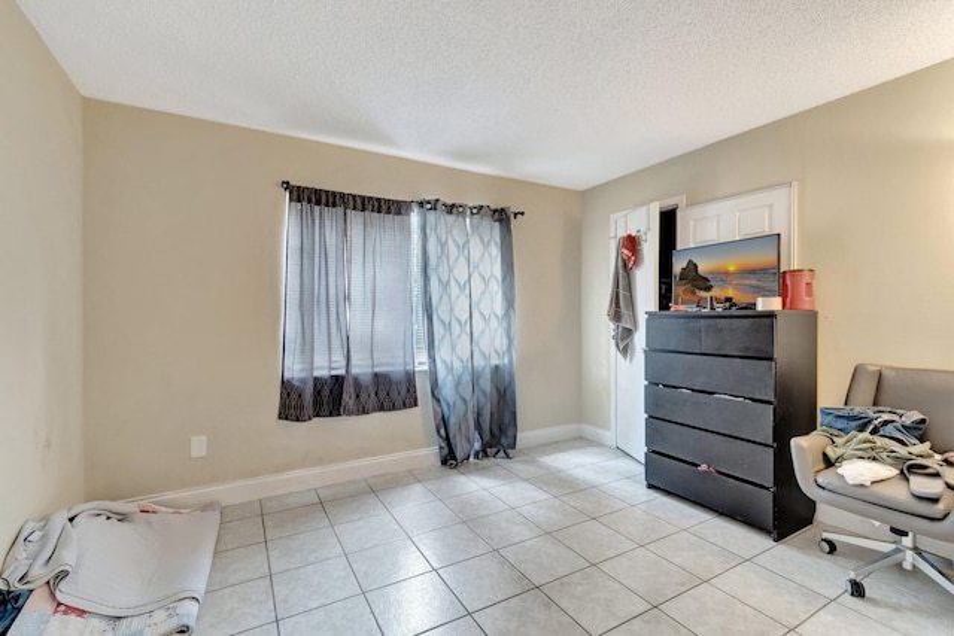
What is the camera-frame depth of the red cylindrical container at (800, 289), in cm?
243.0
